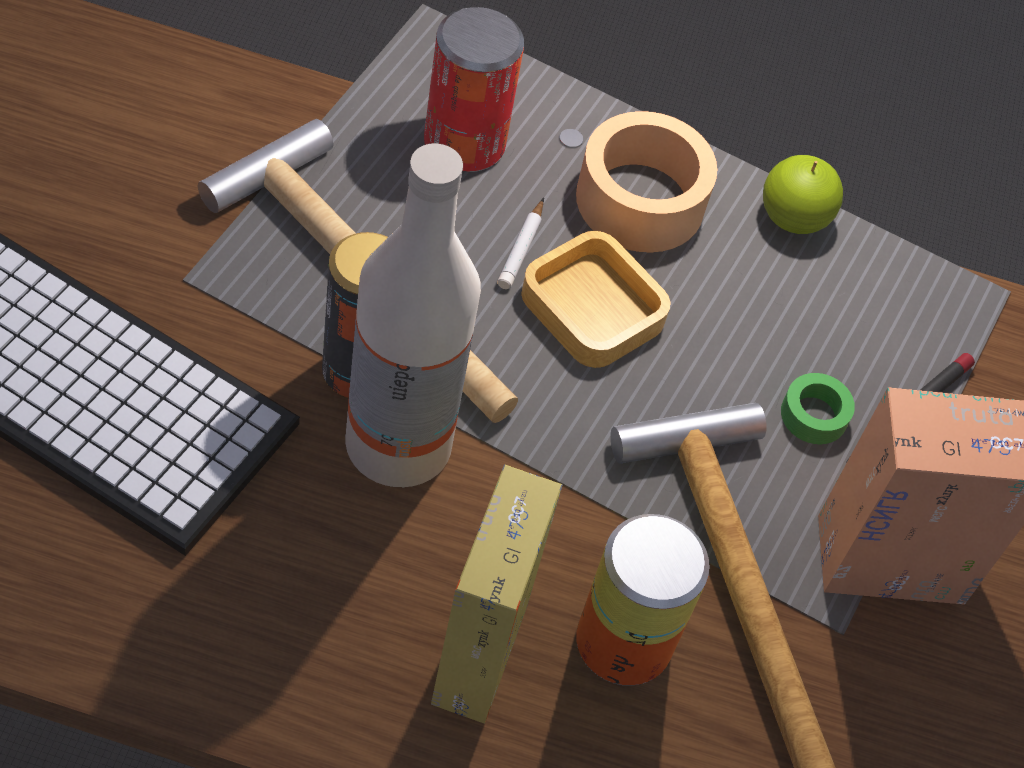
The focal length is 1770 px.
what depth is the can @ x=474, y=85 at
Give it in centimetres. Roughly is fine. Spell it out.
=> one hundred thirty-two centimetres
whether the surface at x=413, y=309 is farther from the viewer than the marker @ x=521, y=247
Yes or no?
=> no
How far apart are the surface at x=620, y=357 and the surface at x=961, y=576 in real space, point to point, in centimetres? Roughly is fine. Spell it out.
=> twenty-nine centimetres
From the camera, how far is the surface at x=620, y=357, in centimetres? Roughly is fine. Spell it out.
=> one hundred thirty-two centimetres
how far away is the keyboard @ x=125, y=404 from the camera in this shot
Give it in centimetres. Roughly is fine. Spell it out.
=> one hundred twenty-three centimetres
